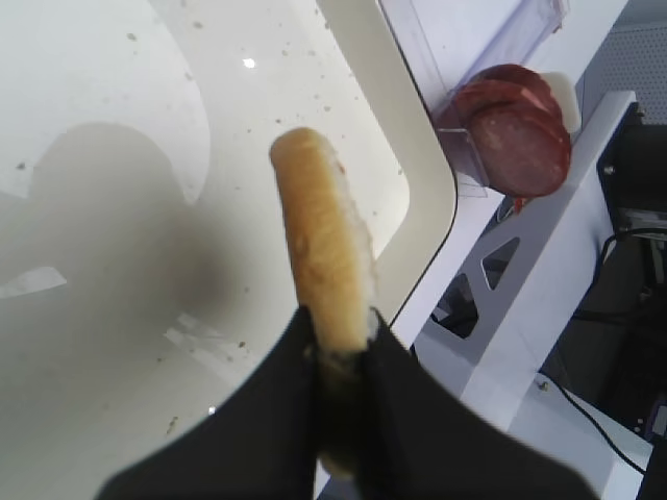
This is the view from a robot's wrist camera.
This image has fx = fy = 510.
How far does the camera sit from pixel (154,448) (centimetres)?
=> It's about 19.4cm away.
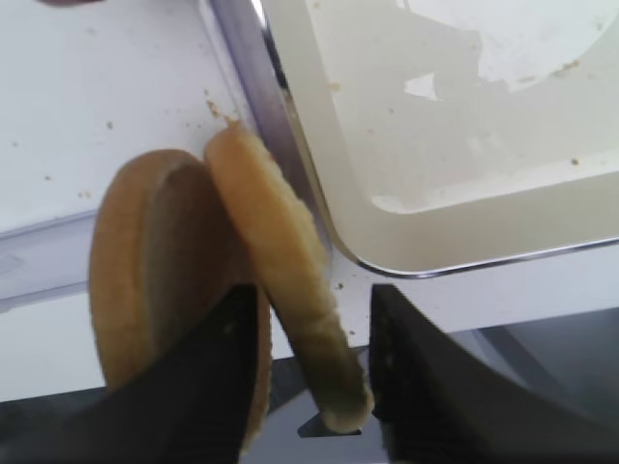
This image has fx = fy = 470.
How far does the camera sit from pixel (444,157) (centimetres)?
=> It's about 16.2cm away.
